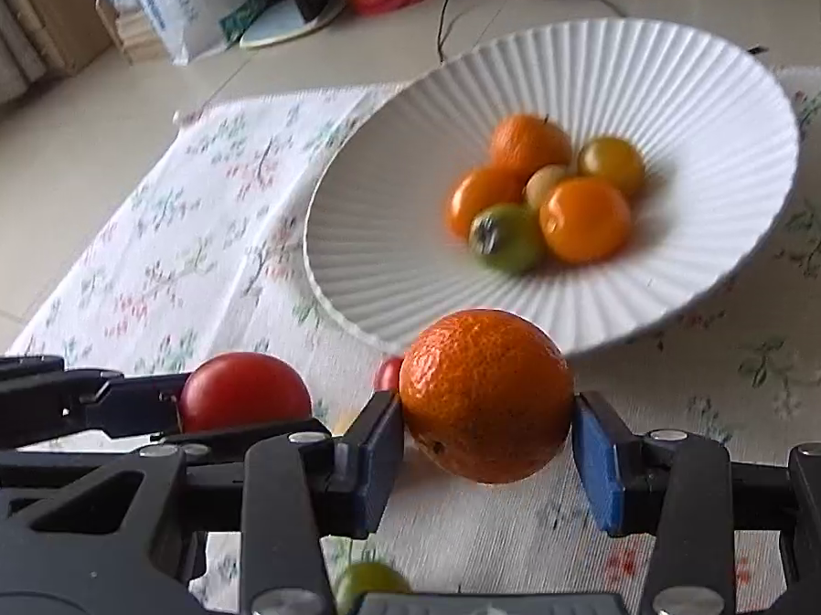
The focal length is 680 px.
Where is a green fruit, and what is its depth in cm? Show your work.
Position in the image: (504, 236)
Edges: (468, 239), (542, 239)
Apparent span = 542 - 468 = 74 px
True span ≈ 2.9 cm
Distance = focal length * true span / apparent span = 680 * 2.9 / 74 = 26.6 cm
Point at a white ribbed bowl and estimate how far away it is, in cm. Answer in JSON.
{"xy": [712, 124], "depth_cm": 27.5}
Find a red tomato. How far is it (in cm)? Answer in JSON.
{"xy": [235, 388], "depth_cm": 18.3}
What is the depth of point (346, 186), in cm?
31.2
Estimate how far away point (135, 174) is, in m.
1.231
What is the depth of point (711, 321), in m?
0.247
